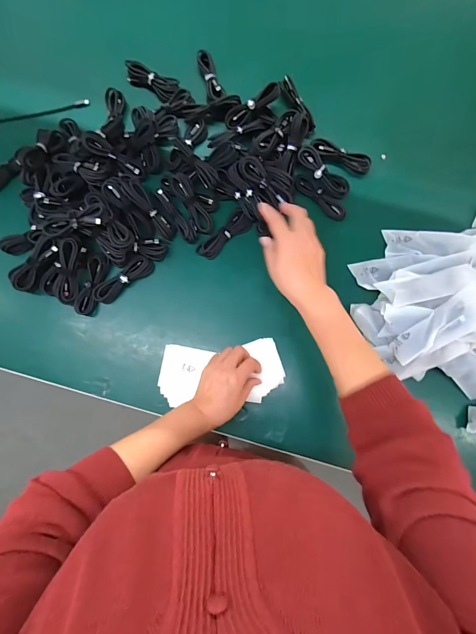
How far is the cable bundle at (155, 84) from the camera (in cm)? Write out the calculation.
Edge pixels: (124, 63), (179, 89)
True size: about 11.6 cm
Size in pixels = sqrt((179 - 124)^2 + (89 - 63)^2) = 61 px
Focal length: about 310 px
Distance = focal length * true size / size in pixels = 310 * 11.6 / 61 = 59.0 cm
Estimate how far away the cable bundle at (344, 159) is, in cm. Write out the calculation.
Edge pixels: (310, 144), (370, 167)
True size: about 11.6 cm
Size in pixels = sqrt((370 - 310)^2 + (167 - 144)^2) = 64 px
Distance = focal length * true size / size in pixels = 310 * 11.6 / 64 = 56.2 cm
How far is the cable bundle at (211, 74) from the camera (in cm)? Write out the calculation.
Edge pixels: (202, 49), (217, 101)
True size: about 10.1 cm
Size in pixels = sqrt((217 - 202)^2 + (101 - 49)^2) = 54 px
Distance = focal length * true size / size in pixels = 310 * 10.1 / 54 = 58.0 cm
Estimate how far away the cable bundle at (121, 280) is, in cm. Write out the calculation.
Edge pixels: (96, 300), (151, 259)
True size: about 12.0 cm
Size in pixels = sqrt((151 - 96)^2 + (300 - 259)^2) = 69 px
Distance = focal length * true size / size in pixels = 310 * 12.0 / 69 = 53.9 cm
